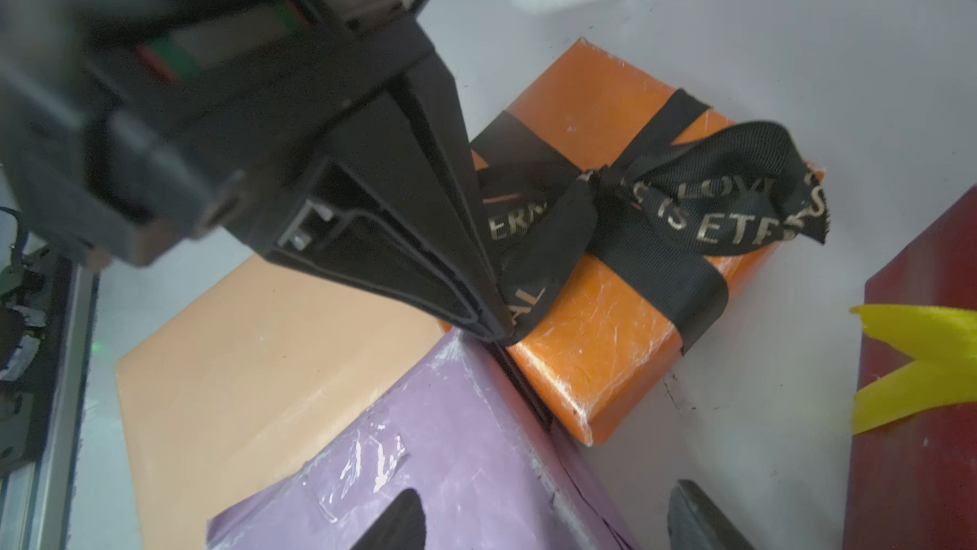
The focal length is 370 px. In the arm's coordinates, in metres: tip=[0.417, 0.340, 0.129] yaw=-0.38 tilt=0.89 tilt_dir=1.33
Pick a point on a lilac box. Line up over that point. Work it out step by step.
Lilac box: at (482, 494)
Spot straight below the gripper: (533, 491)
Gap right in the image ≈ -0.019 m
Gap up in the image ≈ -0.001 m
Image right, in the arm's axes = (cos(yaw), sin(yaw)) = (cos(-0.38), sin(-0.38)) = (0.929, -0.371)
Image up, in the arm's axes = (-sin(yaw), cos(yaw)) = (0.371, 0.929)
Move = gap right × image right + gap up × image up = -0.019 × (0.929, -0.371) + (-0.001) × (0.371, 0.929) = (-0.018, 0.006) m
Goal = tip + move = (0.417, 0.340) + (-0.018, 0.006) = (0.399, 0.346) m
Distance to move = √((-0.018)² + 0.006²) = 0.019 m
Lined up before moving (within 0.02 m)? 0.019 < 0.02, so yes
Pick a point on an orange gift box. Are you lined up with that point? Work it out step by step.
Orange gift box: at (595, 351)
Spot straight below the gripper: (533, 491)
Gap right in the image ≈ 0.026 m
Gap up in the image ≈ 0.046 m
Image right, in the arm's axes = (cos(yaw), sin(yaw)) = (cos(-0.38), sin(-0.38)) = (0.929, -0.371)
Image up, in the arm's axes = (-sin(yaw), cos(yaw)) = (0.371, 0.929)
Move = gap right × image right + gap up × image up = 0.026 × (0.929, -0.371) + 0.046 × (0.371, 0.929) = (0.041, 0.033) m
Goal = tip + move = (0.417, 0.340) + (0.041, 0.033) = (0.458, 0.373) m
Distance to move = √(0.041² + 0.033²) = 0.053 m
Lined up (within 0.02 m)? 0.053 ≥ 0.02, so no
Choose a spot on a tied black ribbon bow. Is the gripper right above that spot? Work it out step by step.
Tied black ribbon bow: at (681, 203)
Spot straight below the gripper: (533, 491)
Gap right in the image ≈ 0.063 m
Gap up in the image ≈ 0.096 m
Image right, in the arm's axes = (cos(yaw), sin(yaw)) = (cos(-0.38), sin(-0.38)) = (0.929, -0.371)
Image up, in the arm's axes = (-sin(yaw), cos(yaw)) = (0.371, 0.929)
Move = gap right × image right + gap up × image up = 0.063 × (0.929, -0.371) + 0.096 × (0.371, 0.929) = (0.094, 0.066) m
Goal = tip + move = (0.417, 0.340) + (0.094, 0.066) = (0.511, 0.406) m
Distance to move = √(0.094² + 0.066²) = 0.115 m
Lined up (within 0.02 m)? 0.115 ≥ 0.02, so no
